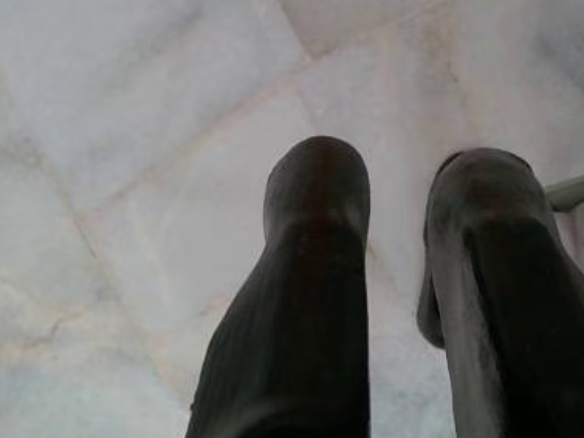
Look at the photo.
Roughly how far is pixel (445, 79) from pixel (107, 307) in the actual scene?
Roughly 420 mm

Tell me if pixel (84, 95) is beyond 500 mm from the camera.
Yep

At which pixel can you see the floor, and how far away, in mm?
(85, 20), 661 mm

